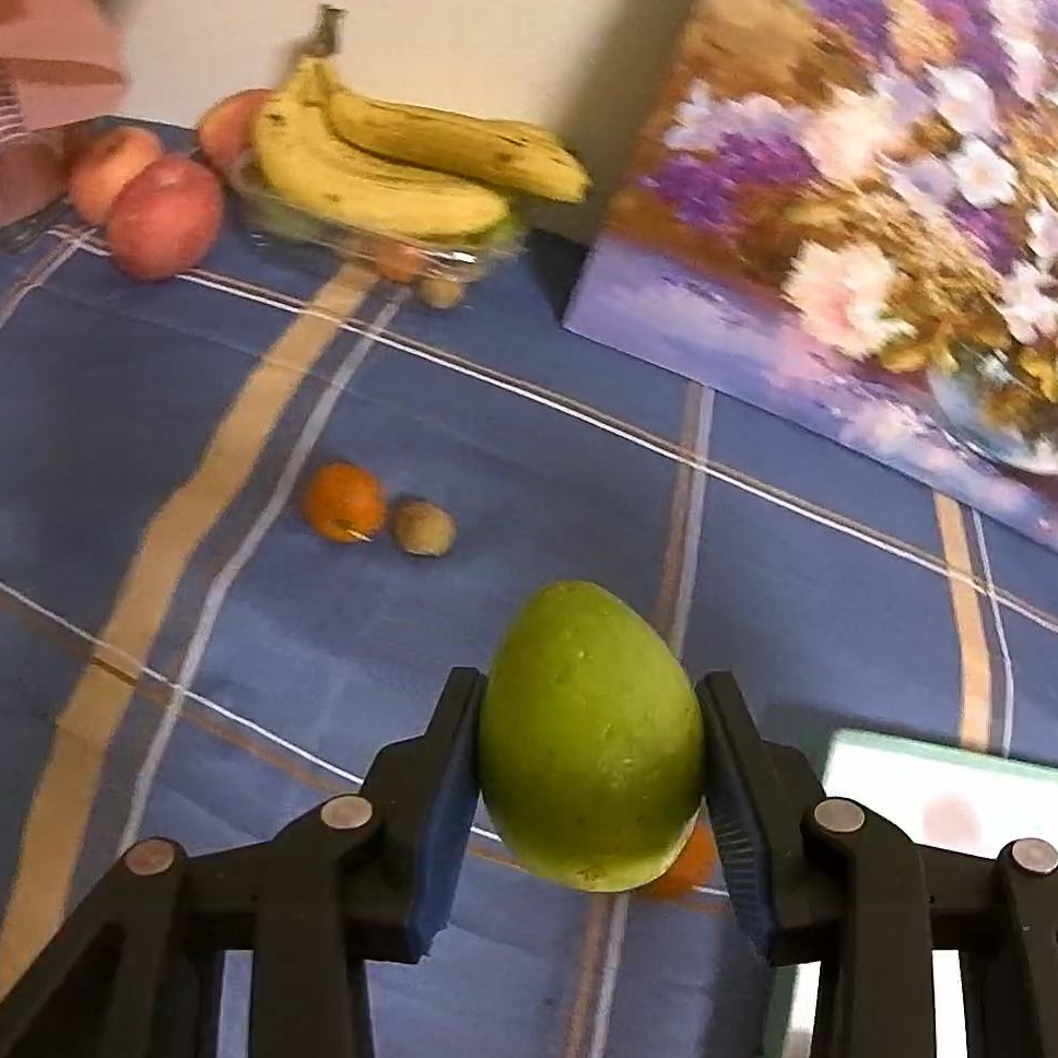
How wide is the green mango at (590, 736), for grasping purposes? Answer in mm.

33 millimeters

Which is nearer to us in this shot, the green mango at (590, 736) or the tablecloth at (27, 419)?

The green mango

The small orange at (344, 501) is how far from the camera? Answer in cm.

27.3 centimeters

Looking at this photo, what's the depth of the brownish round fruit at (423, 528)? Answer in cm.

29.0 centimeters

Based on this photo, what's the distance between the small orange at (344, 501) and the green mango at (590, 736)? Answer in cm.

21.4 centimeters

